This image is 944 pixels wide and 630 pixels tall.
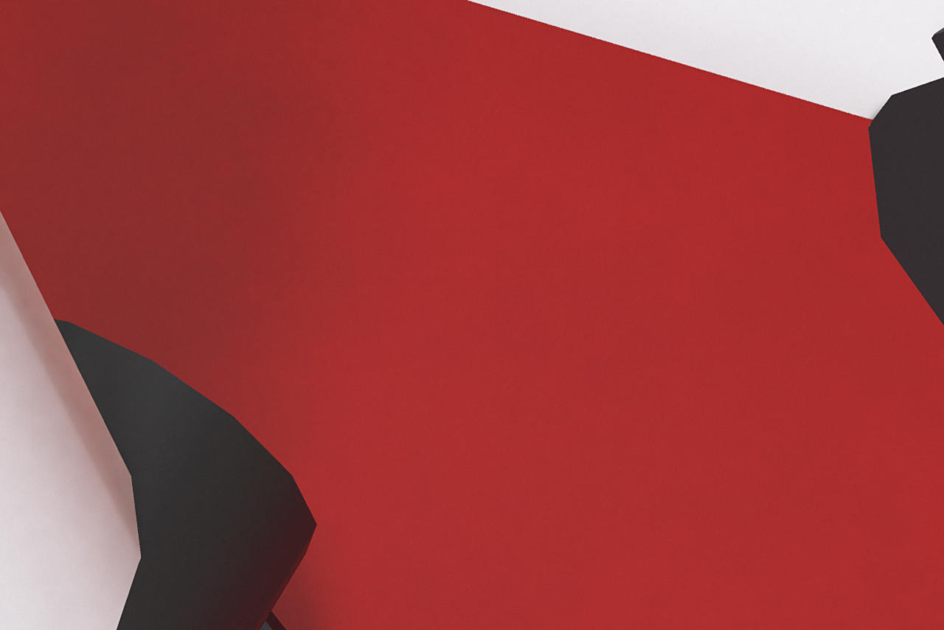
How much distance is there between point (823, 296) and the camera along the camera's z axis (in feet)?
2.581

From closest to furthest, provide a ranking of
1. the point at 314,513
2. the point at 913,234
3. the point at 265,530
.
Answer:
the point at 913,234, the point at 265,530, the point at 314,513

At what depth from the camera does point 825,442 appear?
759 millimetres

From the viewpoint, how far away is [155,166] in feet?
2.671

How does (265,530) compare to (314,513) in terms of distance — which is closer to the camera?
(265,530)

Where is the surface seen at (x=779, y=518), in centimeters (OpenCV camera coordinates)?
(9.8, 6.5, 74.5)

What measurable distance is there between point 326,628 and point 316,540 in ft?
0.100

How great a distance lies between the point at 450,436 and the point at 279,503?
7.19 inches

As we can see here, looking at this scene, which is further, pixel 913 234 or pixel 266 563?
pixel 266 563

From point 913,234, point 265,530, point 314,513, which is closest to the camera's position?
point 913,234

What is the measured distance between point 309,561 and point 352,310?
93mm

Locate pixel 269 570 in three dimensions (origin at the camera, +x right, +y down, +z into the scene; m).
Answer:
(-0.051, 0.065, 0.587)

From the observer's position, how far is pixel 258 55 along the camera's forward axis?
0.838 meters

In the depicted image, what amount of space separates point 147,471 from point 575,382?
24.0 cm

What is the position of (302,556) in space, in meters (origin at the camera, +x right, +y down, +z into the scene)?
(-0.045, 0.064, 0.618)

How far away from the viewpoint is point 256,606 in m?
0.586

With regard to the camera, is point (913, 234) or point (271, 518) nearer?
point (913, 234)

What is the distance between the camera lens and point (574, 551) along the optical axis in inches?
29.10

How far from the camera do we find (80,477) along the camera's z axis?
511 mm

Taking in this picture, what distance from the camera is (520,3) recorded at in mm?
302

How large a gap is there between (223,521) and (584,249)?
25.9cm

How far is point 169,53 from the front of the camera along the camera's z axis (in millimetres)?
839

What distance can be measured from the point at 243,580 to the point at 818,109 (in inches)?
13.29
